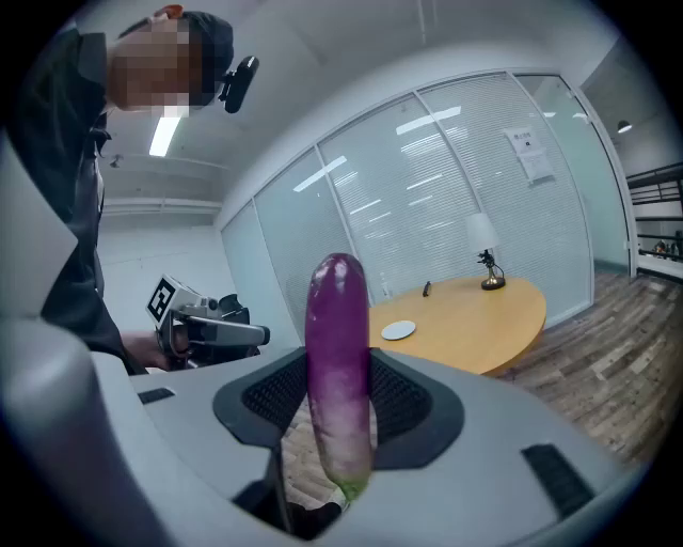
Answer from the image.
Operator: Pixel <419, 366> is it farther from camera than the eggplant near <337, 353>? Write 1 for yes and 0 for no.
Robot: 0
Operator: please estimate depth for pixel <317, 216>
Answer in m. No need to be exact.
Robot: Approximately 1.60 metres.
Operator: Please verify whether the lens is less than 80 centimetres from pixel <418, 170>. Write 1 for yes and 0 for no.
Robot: 0
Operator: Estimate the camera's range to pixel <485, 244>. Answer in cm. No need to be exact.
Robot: Approximately 62 centimetres.
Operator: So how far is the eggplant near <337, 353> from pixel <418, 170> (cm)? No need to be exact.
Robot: Approximately 148 centimetres.
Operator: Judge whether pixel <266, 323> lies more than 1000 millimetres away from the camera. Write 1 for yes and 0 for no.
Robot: 1
